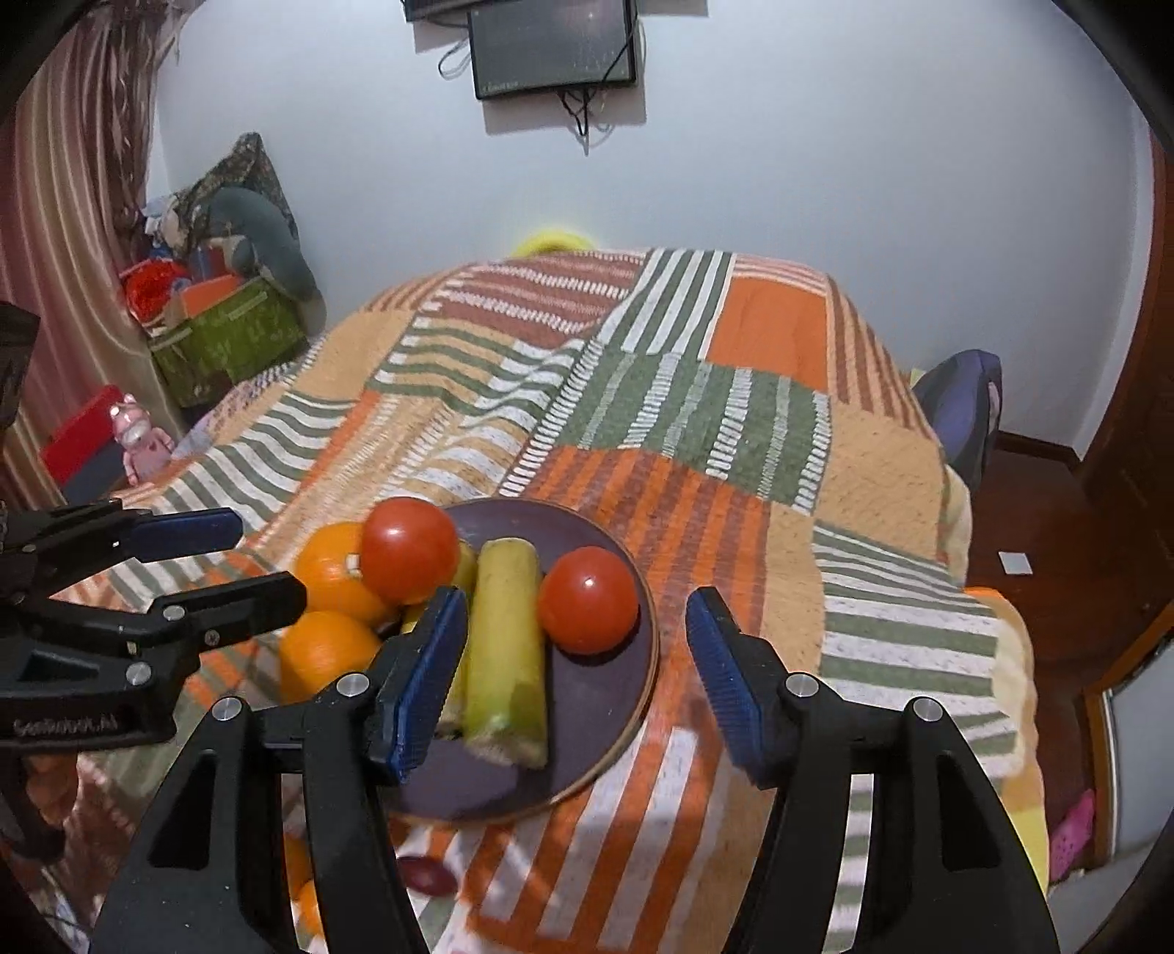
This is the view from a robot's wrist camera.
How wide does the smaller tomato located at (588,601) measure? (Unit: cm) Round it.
5 centimeters

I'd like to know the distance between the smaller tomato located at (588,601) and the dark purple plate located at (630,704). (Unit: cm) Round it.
5 centimeters

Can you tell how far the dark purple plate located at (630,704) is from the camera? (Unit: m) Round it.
0.18 meters

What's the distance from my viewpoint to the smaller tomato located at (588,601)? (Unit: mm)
191 millimeters

